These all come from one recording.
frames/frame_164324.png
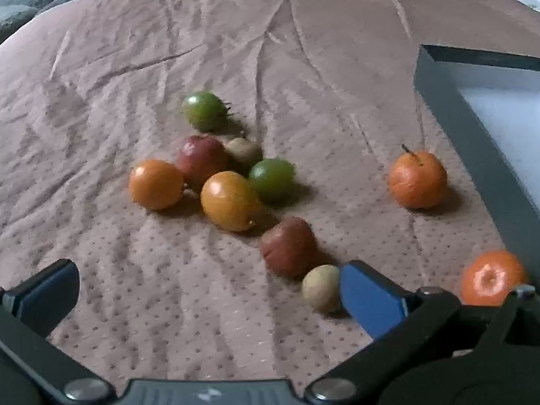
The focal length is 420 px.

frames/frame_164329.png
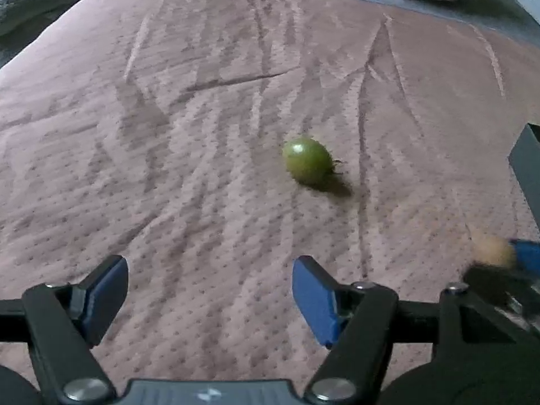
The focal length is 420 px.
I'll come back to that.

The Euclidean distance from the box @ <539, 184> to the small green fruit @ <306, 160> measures 207 millimeters.
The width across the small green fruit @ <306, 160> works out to 38 millimeters.
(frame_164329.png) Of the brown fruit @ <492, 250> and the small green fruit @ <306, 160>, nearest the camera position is the brown fruit.
